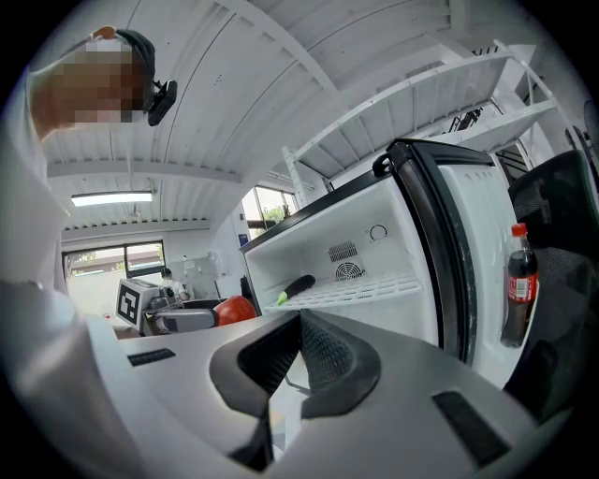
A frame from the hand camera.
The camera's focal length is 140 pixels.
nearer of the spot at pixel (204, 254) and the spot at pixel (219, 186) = The spot at pixel (219, 186)
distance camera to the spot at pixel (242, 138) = 1.59m
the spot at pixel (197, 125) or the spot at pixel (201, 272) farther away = The spot at pixel (201, 272)
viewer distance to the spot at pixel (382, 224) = 0.35m
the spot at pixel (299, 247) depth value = 0.49m
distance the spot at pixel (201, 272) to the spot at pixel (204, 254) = 0.51m
